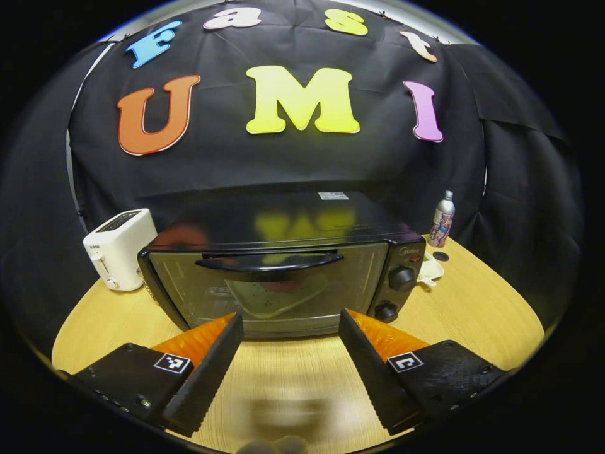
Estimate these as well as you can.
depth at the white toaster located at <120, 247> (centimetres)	26
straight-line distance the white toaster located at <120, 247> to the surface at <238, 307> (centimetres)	29
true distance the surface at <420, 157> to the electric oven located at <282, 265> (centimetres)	65
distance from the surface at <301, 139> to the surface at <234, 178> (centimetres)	21
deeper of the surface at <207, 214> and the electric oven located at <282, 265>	surface at <207, 214>
